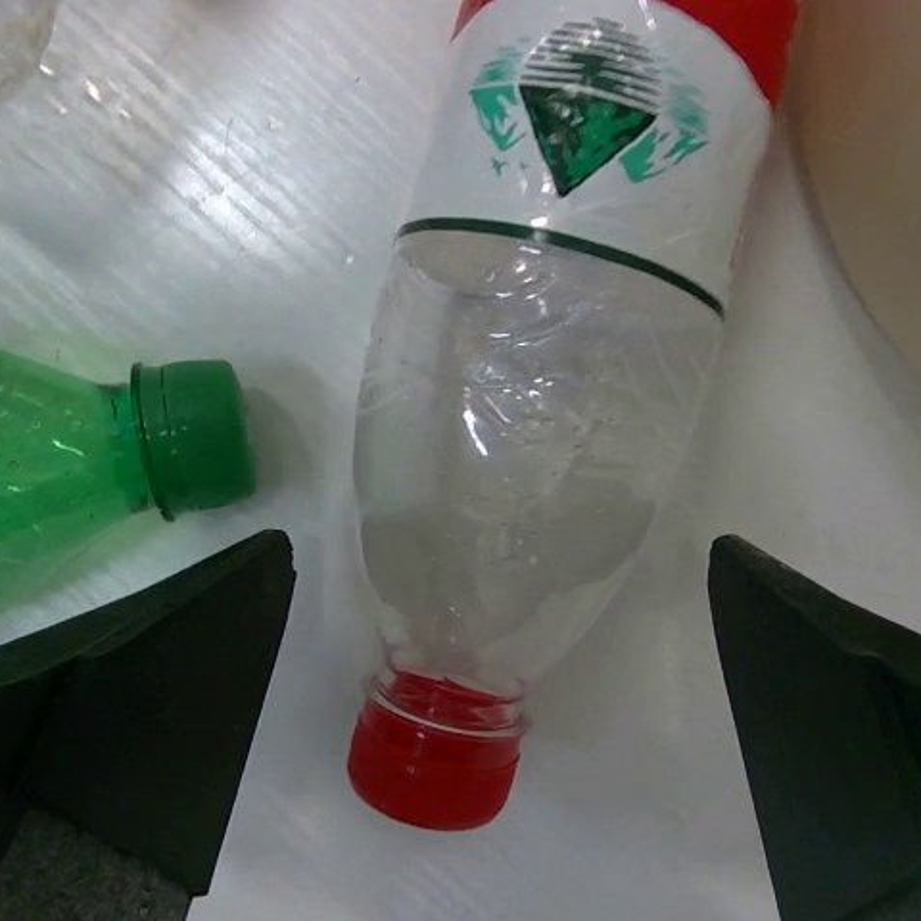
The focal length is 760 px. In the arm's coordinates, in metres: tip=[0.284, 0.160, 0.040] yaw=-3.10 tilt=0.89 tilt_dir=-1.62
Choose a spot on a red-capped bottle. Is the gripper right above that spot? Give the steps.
Red-capped bottle: at (528, 461)
Going straight down, the gripper lands at: (496, 551)
Error right in the image ≈ 0.004 m
Error up in the image ≈ 0.018 m
Image right, in the arm's axes = (cos(yaw), sin(yaw)) = (cos(-3.10), sin(-3.10)) = (-0.999, -0.042)
Image up, in the arm's axes = (-sin(yaw), cos(yaw)) = (0.042, -0.999)
Move = error right · image right + error up · image up = 0.004 · (-0.999, -0.042) + 0.018 · (0.042, -0.999) = (-0.003, -0.018) m
Goal = tip + move = (0.284, 0.160) + (-0.003, -0.018) = (0.281, 0.142) m
Length of the move = √((-0.003)² + (-0.018)²) = 0.018 m
Lined up (within 0.02 m)? 0.018 < 0.02, so yes
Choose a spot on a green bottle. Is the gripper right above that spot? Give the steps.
Green bottle: at (10, 480)
Going straight down, the gripper lands at: (496, 551)
Error right in the image ≈ -0.088 m
Error up in the image ≈ 0.014 m
Image right, in the arm's axes = (cos(yaw), sin(yaw)) = (cos(-3.10), sin(-3.10)) = (-0.999, -0.042)
Image up, in the arm's axes = (-sin(yaw), cos(yaw)) = (0.042, -0.999)
Move = error right · image right + error up · image up = -0.088 · (-0.999, -0.042) + 0.014 · (0.042, -0.999) = (0.088, -0.010) m
Goal = tip + move = (0.284, 0.160) + (0.088, -0.010) = (0.372, 0.150) m
Length of the move = √(0.088² + (-0.010)²) = 0.089 m
Lined up (within 0.02 m)? 0.089 ≥ 0.02, so no
